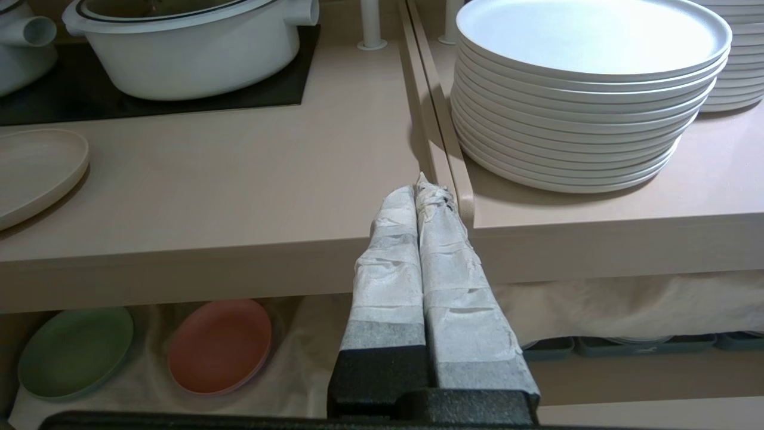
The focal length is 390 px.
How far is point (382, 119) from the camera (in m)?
0.49
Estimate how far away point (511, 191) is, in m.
0.37
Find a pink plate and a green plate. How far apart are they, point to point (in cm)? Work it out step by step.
Pink plate: at (220, 346), depth ≈ 71.7 cm
Green plate: at (75, 352), depth ≈ 72.6 cm
Gap in the image plane ≈ 28.3 cm
Depth gap = 72.6 - 71.7 = 0.9 cm
Straight-line distance = √(gap in the image plane² + depth gap²) = √(28.3² + 0.9²) = 28.3 cm
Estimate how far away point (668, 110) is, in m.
0.30
